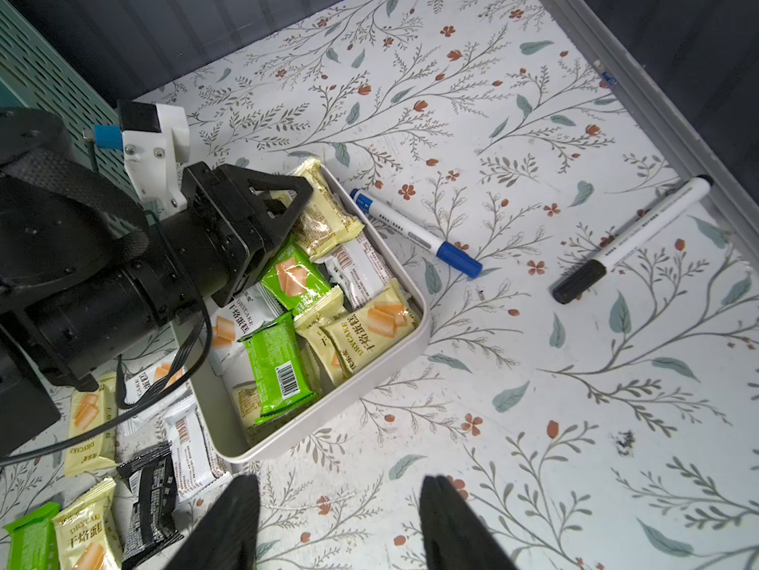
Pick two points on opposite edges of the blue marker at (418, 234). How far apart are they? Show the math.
Real span ≈ 14.2 cm
Edges: (351, 193), (479, 273)
Span in the image = √((479 − 351)² + (273 − 193)²) = 151 px
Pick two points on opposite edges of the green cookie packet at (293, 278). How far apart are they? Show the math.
Real span ≈ 4.5 cm
Edges: (274, 295), (312, 263)
Span in the image = √((312 − 274)² + (295 − 263)²) = 50 px
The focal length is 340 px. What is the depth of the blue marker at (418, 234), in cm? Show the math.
Depth = focal length × real span ÷ span in the image = 340 × 14.2 ÷ 151 = 32.0 cm
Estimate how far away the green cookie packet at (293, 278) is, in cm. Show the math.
Depth = focal length × real span ÷ span in the image = 340 × 4.5 ÷ 50 = 30.6 cm
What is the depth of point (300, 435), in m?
0.272
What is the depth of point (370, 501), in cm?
26.0
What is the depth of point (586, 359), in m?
0.256
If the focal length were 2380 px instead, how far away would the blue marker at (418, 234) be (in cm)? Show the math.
Depth = focal length × real span ÷ span in the image = 2380 × 14.2 ÷ 151 = 223.8 cm
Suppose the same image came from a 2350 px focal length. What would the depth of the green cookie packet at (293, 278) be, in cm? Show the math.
Depth = focal length × real span ÷ span in the image = 2350 × 4.5 ÷ 50 = 211.5 cm
